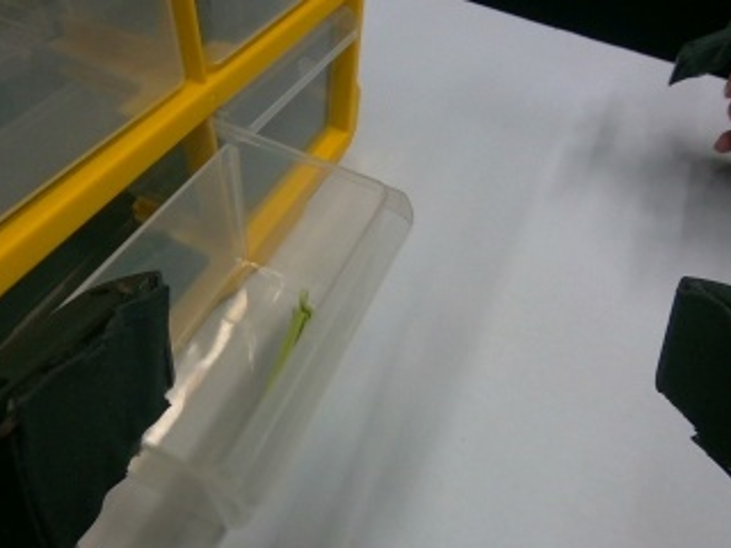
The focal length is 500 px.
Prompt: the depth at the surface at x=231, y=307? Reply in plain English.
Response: Around 26.6 cm.

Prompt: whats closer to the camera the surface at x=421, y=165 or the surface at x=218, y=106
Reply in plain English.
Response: It's the surface at x=218, y=106.

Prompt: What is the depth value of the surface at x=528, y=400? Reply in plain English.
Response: Maybe 25.4 cm.

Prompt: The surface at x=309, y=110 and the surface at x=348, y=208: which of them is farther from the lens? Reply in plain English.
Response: The surface at x=309, y=110 is deeper.

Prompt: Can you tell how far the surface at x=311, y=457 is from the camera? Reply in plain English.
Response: Depth: 22.4 cm.

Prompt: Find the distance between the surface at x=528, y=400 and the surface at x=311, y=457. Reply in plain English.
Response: Straight line: 11.3 cm.

